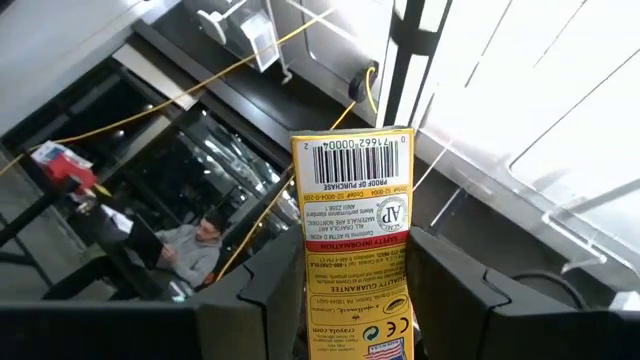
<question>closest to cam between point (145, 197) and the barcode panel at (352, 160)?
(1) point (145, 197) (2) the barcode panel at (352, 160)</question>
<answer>(2) the barcode panel at (352, 160)</answer>
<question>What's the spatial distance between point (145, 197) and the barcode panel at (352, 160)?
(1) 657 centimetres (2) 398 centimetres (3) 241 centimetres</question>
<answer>(2) 398 centimetres</answer>
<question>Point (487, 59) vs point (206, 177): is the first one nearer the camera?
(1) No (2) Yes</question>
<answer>(2) Yes</answer>
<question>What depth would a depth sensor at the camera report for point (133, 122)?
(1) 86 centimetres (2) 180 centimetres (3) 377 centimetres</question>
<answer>(3) 377 centimetres</answer>
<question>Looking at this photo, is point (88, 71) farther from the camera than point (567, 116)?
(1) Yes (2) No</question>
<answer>(1) Yes</answer>
